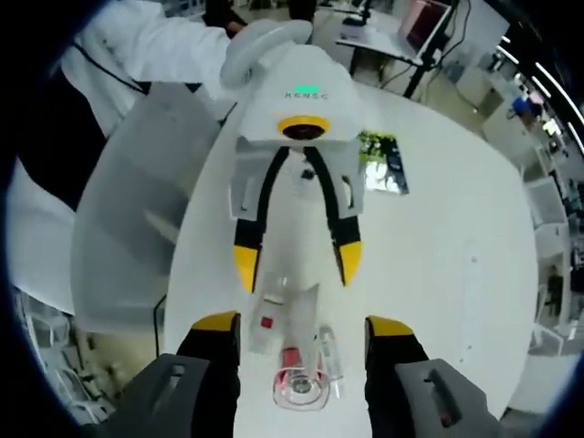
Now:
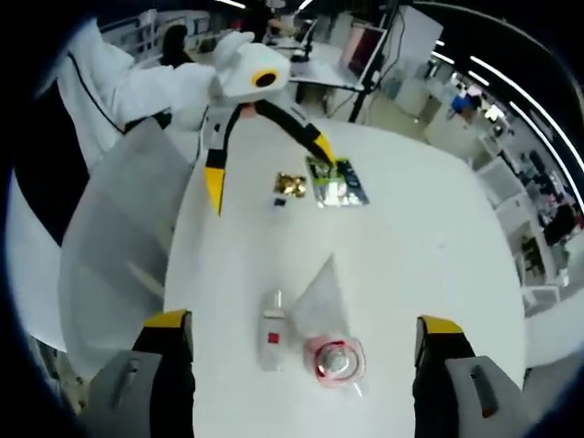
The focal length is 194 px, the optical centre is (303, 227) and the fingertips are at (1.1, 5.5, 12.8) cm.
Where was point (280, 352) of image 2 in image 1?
[271, 337]
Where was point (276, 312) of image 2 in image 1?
[275, 297]
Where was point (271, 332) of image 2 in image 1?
[265, 317]
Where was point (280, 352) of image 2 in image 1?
[271, 337]
